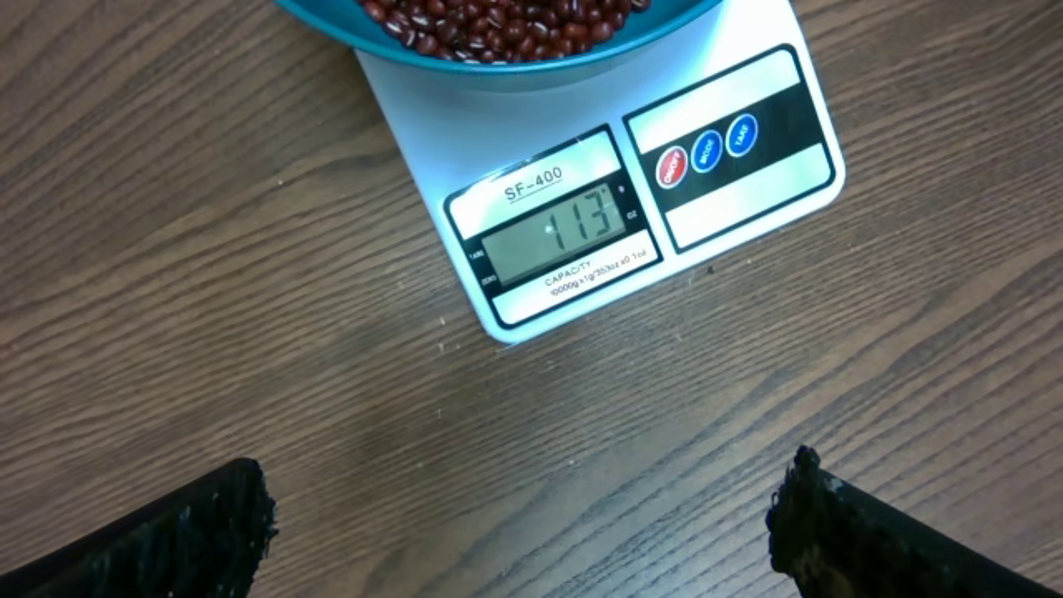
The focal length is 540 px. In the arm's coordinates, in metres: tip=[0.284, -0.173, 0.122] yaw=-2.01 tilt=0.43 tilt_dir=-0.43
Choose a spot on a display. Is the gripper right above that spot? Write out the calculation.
Display: pixel (582, 221)
Spot straight below the gripper: (532, 373)
Error right in the picture ~ 0.018 m
Error up in the picture ~ 0.060 m
Picture right, in the arm's axes = (cos(yaw), sin(yaw)) = (cos(-2.01), sin(-2.01)) = (-0.425, -0.905)
Picture up, in the arm's axes = (-sin(yaw), cos(yaw)) = (0.905, -0.425)
Move = error right * picture right + error up * picture up = 0.018 * (-0.425, -0.905) + 0.060 * (0.905, -0.425) = (0.047, -0.042) m
Target = tip + move = (0.284, -0.173) + (0.047, -0.042) = (0.331, -0.215) m
Distance to move = sqrt(0.047**2 + (-0.042)**2) = 0.063 m
Lined up (within 0.02 m)? 0.063 >= 0.02, so no
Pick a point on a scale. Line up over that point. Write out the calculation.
Scale: pixel (600, 180)
Spot straight below the gripper: (532, 373)
Error right in the picture ~ 0.025 m
Error up in the picture ~ 0.076 m
Picture right, in the arm's axes = (cos(yaw), sin(yaw)) = (cos(-2.01), sin(-2.01)) = (-0.425, -0.905)
Picture up, in the arm's axes = (-sin(yaw), cos(yaw)) = (0.905, -0.425)
Move = error right * picture right + error up * picture up = 0.025 * (-0.425, -0.905) + 0.076 * (0.905, -0.425) = (0.058, -0.055) m
Target = tip + move = (0.284, -0.173) + (0.058, -0.055) = (0.342, -0.228) m
Distance to move = sqrt(0.058**2 + (-0.055)**2) = 0.080 m
Lined up to begin with (within 0.02 m)? 0.080 >= 0.02, so no
